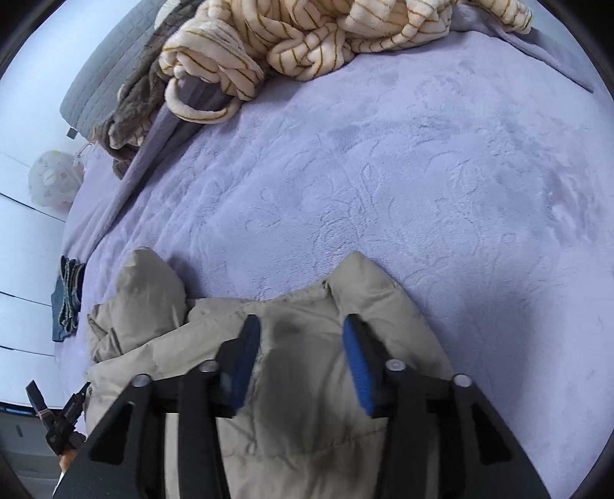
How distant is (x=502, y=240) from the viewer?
0.106 meters

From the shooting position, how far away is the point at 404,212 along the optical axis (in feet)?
0.452

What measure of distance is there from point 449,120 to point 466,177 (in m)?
0.056

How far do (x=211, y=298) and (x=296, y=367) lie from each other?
0.324ft

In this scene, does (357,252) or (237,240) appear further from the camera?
(237,240)

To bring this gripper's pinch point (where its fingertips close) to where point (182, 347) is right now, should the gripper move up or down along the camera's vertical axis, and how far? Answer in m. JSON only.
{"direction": "down", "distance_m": 0.022}

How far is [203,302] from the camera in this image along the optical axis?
0.178 metres

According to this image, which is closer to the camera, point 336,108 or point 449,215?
point 449,215

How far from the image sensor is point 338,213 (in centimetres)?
15.8

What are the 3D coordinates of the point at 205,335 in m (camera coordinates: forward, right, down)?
(0.141, -0.063, 0.049)

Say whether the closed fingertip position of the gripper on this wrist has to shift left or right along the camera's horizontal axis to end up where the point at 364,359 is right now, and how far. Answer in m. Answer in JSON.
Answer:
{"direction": "right", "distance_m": 0.022}

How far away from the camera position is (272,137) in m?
0.221

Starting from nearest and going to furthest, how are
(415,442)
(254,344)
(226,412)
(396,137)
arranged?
(415,442), (226,412), (254,344), (396,137)

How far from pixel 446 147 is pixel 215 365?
0.618ft

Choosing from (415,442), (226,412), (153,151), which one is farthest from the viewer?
(153,151)

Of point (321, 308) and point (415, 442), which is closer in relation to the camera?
point (415, 442)

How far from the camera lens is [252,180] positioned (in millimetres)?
210

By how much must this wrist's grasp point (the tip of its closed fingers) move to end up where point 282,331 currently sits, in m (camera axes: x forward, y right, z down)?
(0.007, -0.012, 0.005)

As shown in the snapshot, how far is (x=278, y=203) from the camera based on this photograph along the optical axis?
18.5cm

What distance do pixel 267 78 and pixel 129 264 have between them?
31.3 cm

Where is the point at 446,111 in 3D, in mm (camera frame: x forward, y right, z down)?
(135, 118, -122)

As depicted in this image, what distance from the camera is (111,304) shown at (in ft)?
0.737

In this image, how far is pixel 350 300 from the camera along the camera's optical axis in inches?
4.98

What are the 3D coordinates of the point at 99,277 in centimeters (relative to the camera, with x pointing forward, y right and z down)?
(34.6, -40.7, 3.2)

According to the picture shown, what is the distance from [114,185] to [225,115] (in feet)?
1.266

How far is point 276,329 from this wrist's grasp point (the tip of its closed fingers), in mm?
19

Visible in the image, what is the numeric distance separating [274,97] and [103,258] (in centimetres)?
43.7
